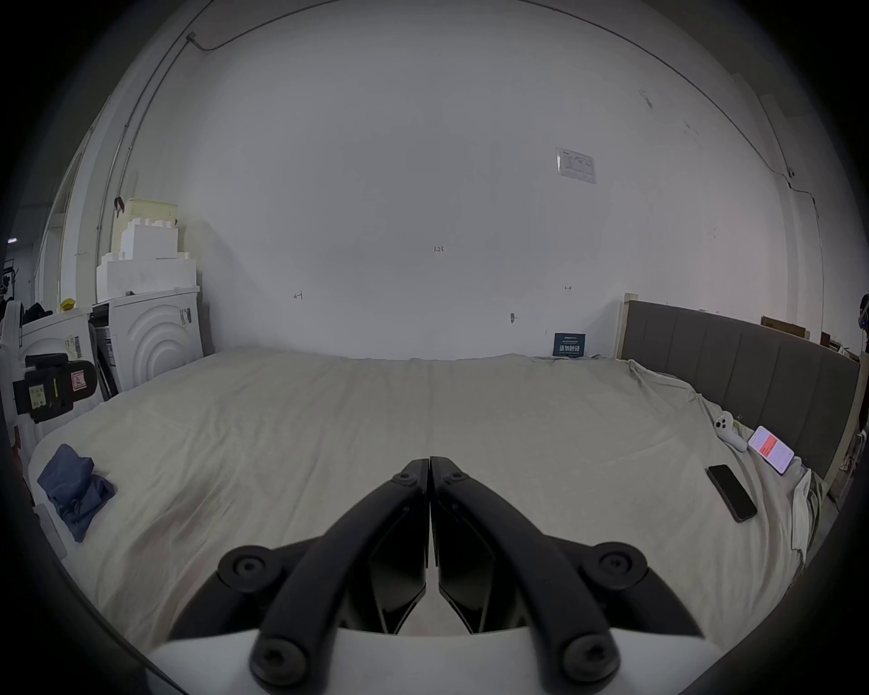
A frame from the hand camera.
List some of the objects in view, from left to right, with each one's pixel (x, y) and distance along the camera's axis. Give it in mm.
dark blue sign: [568, 345], 1141 mm
white paper notice: [579, 166], 932 mm

